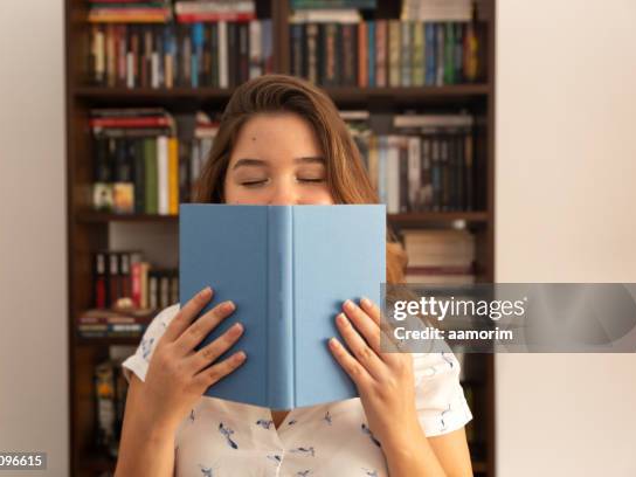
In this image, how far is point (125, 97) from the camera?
1.78m

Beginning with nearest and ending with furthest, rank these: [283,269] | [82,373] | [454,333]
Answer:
1. [283,269]
2. [454,333]
3. [82,373]

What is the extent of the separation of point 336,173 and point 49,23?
1.50 metres

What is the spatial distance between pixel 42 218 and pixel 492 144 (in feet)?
4.62

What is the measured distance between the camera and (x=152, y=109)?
1.86 metres

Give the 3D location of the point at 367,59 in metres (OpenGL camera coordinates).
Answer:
(0.14, 0.50, -1.80)

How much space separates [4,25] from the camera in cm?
205

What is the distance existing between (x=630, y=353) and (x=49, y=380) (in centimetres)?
186

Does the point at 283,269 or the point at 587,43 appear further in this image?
the point at 587,43

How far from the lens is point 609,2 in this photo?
1998 mm

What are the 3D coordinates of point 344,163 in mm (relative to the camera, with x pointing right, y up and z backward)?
(40, 115, -983)

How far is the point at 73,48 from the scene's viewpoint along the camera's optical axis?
172cm

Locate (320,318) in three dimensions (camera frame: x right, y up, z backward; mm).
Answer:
(4, -99, -791)

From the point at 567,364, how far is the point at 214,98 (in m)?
1.37

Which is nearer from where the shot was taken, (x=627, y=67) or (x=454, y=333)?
(x=454, y=333)

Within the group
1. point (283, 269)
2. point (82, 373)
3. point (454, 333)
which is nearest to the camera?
point (283, 269)

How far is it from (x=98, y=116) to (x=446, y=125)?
1005 millimetres

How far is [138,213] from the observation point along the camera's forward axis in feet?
6.07

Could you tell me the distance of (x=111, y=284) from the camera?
1.88 metres

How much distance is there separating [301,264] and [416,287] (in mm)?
1100

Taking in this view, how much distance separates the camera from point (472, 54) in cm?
180

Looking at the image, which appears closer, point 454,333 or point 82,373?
point 454,333

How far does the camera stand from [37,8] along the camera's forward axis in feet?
6.67
